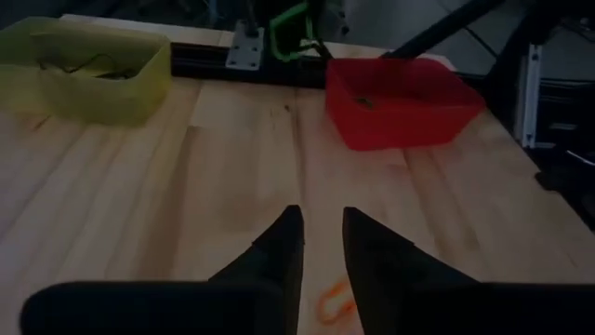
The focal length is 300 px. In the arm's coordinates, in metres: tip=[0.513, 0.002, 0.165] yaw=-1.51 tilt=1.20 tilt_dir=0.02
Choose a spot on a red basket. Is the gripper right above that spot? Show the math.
Red basket: at (402, 112)
Going straight down, the gripper lands: below the picture
Gap right in the picture ≈ 0.119 m
Gap up in the picture ≈ 0.242 m
Picture right, in the arm's axes = (cos(yaw), sin(yaw)) = (cos(-1.51), sin(-1.51)) = (0.061, -0.998)
Picture up, in the arm's axes = (-sin(yaw), cos(yaw)) = (0.998, 0.061)
Move = gap right × picture right + gap up × picture up = 0.119 × (0.061, -0.998) + 0.242 × (0.998, 0.061) = (0.249, -0.104) m
New position = tip + move = (0.513, 0.002) + (0.249, -0.104) = (0.762, -0.102) m
Distance to move = √(0.249² + (-0.104)²) = 0.270 m
Lined up (within 0.02 m)? 0.270 ≥ 0.02, so no
